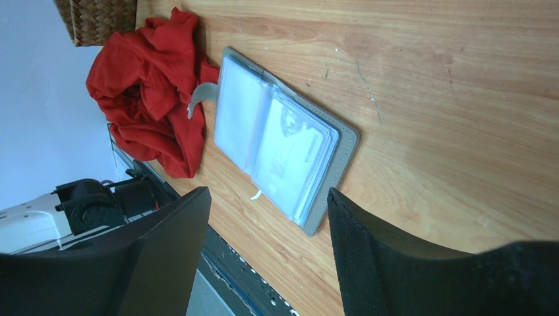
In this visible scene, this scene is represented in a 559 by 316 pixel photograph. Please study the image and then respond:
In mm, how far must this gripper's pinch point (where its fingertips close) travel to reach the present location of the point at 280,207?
103

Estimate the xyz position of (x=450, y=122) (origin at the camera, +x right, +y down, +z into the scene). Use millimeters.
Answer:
(87, -17, 141)

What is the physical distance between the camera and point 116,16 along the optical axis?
0.391 metres

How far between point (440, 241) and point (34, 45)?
78.0 cm

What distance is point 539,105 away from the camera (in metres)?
0.115

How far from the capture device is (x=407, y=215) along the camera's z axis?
173mm

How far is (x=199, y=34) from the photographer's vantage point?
29.4cm

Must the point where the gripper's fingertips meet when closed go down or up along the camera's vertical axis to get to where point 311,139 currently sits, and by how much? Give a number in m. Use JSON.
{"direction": "up", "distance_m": 0.032}

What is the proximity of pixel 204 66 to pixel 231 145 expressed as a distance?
0.279 feet

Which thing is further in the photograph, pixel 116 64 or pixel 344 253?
pixel 116 64

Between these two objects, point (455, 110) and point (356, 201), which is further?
point (356, 201)

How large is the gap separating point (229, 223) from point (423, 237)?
243 mm

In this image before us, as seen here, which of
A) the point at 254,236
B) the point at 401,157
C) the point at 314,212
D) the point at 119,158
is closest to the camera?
the point at 401,157

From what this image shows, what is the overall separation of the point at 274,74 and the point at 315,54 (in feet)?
0.148

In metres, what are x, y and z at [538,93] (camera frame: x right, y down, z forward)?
(0.107, -0.026, 0.115)

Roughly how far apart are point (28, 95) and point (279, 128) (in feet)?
2.192

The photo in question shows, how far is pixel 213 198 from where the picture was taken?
0.375 m

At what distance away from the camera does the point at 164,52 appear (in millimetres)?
304

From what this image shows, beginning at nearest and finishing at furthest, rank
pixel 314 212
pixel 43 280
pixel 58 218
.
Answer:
pixel 43 280 → pixel 314 212 → pixel 58 218

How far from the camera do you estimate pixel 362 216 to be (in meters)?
0.101

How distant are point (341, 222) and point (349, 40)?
11.4 centimetres

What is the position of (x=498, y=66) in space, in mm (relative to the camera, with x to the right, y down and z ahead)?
(96, -39, 122)

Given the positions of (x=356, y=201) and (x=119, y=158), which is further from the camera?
(x=119, y=158)

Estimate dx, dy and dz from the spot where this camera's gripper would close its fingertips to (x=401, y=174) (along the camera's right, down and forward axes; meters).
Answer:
(0.080, -0.009, 0.019)

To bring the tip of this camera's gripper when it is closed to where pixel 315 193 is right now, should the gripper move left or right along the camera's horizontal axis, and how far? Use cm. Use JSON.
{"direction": "right", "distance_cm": 3.5}

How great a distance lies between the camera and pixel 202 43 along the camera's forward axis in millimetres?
295

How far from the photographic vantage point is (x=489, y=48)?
12.3 cm
